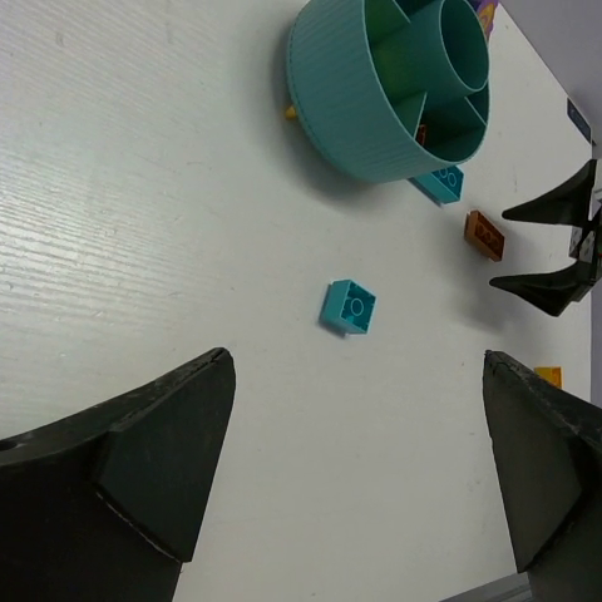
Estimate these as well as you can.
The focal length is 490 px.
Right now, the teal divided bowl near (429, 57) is 24 centimeters from the gripper tips.
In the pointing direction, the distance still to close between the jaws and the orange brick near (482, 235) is 32 centimeters.
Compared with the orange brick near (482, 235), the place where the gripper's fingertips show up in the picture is lower.
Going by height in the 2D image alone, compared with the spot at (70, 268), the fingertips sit lower.
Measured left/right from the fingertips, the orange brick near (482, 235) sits 12 centimeters right.
